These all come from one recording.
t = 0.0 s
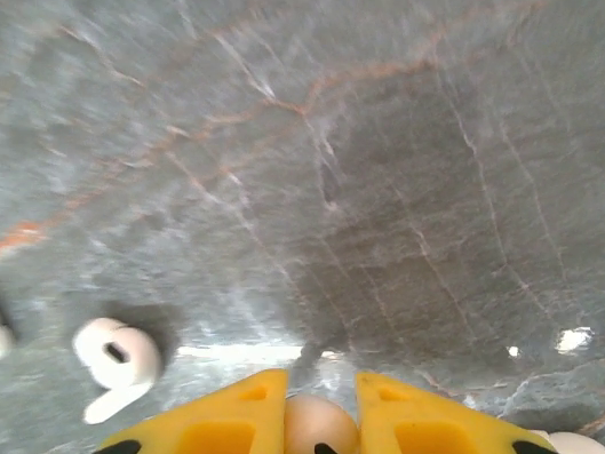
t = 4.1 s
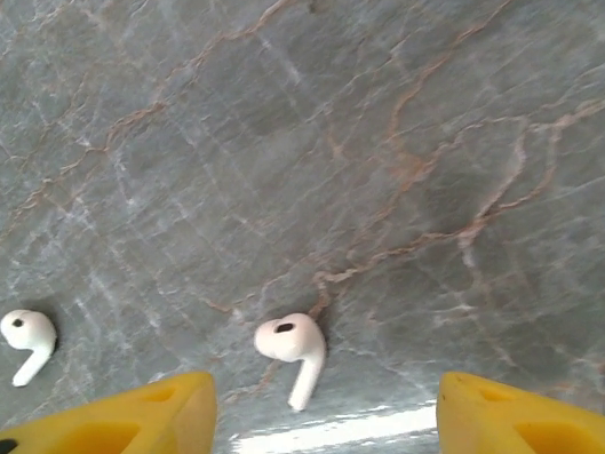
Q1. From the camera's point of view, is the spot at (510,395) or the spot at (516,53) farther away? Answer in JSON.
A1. {"estimate": "spot at (516,53)"}

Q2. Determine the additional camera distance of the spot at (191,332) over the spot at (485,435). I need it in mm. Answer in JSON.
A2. {"estimate_mm": 100}

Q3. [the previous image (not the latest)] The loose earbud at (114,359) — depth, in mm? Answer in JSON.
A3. {"estimate_mm": 114}

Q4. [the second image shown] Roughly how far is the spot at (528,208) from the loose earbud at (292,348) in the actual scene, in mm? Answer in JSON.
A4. {"estimate_mm": 82}

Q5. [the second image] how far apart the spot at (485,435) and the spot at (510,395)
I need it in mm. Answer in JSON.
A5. {"estimate_mm": 13}

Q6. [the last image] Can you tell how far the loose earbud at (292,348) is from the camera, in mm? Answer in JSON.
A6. {"estimate_mm": 138}

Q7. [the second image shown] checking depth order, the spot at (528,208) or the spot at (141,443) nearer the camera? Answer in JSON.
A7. {"estimate": "spot at (141,443)"}

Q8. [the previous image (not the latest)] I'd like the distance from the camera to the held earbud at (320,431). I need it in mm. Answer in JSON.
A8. {"estimate_mm": 84}

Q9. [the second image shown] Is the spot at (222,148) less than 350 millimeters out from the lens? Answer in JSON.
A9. {"estimate": true}

